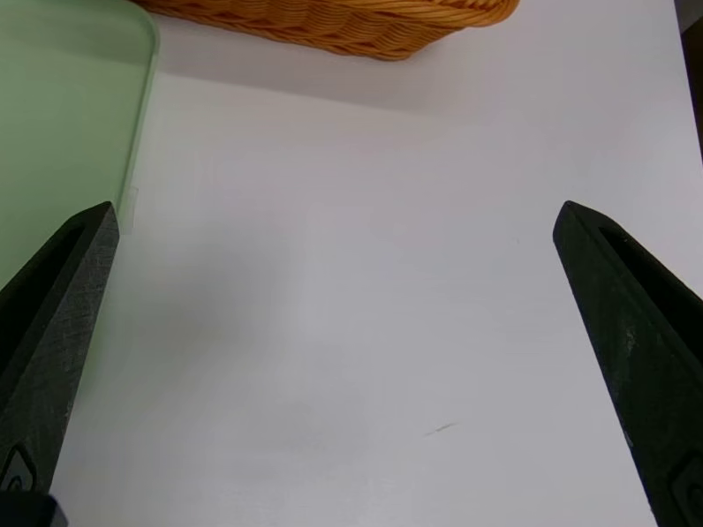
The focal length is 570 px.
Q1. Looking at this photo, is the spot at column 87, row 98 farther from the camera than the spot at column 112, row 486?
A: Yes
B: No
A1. A

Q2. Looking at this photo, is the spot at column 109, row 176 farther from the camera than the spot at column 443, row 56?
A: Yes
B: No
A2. B

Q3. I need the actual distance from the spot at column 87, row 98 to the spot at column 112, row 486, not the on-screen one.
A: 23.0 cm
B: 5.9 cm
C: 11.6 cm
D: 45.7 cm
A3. A

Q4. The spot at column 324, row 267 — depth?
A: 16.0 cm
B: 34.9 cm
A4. B

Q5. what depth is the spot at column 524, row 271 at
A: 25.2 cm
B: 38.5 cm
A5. B

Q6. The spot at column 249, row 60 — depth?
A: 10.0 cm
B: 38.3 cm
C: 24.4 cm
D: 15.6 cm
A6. B

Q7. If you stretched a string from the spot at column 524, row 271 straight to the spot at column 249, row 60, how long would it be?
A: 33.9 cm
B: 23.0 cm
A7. B

